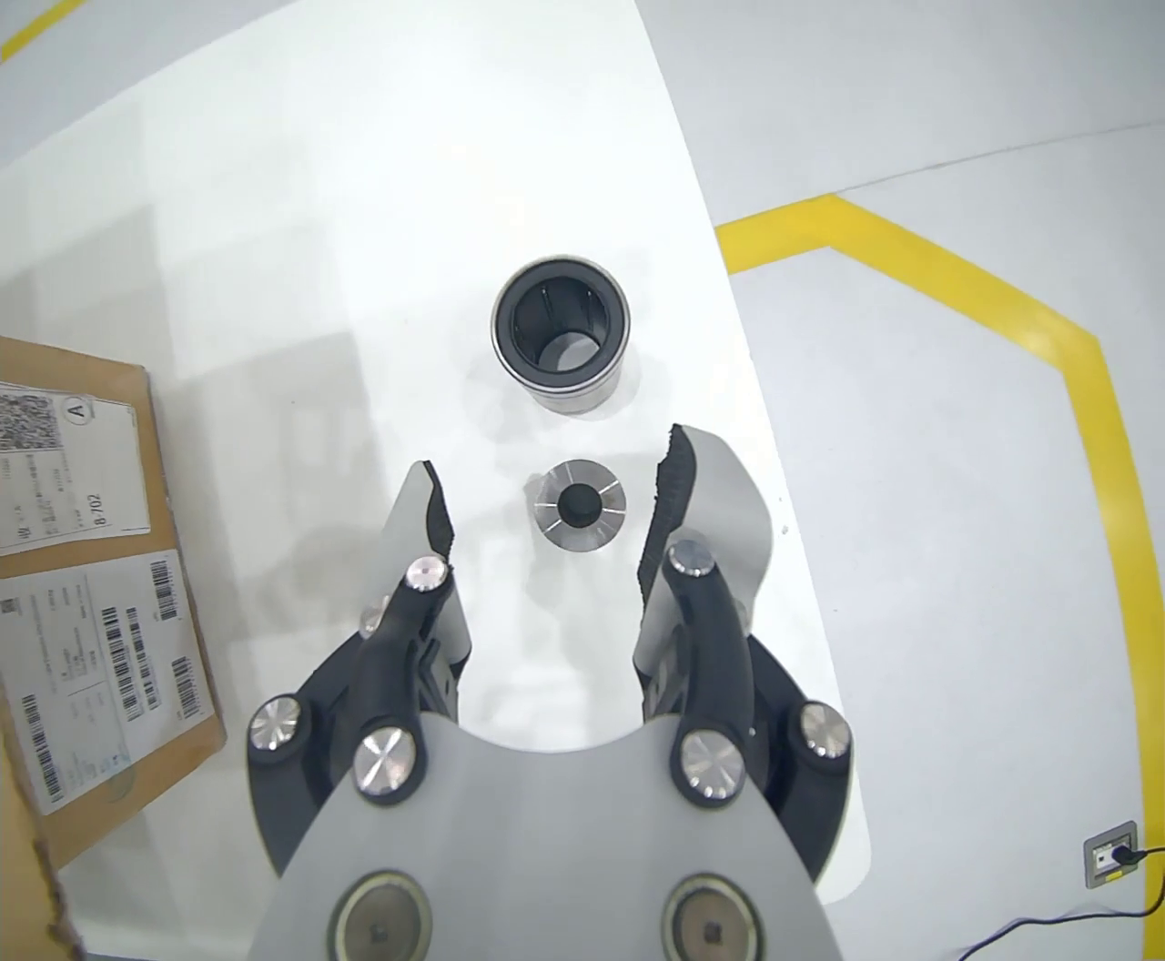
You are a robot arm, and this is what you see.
Measured across, the small slotted metal collet at (577, 505) comes to 3.7 centimetres.
Comparing the large hollow metal sleeve at (562, 333) and the small slotted metal collet at (577, 505), the more distant object is the large hollow metal sleeve.
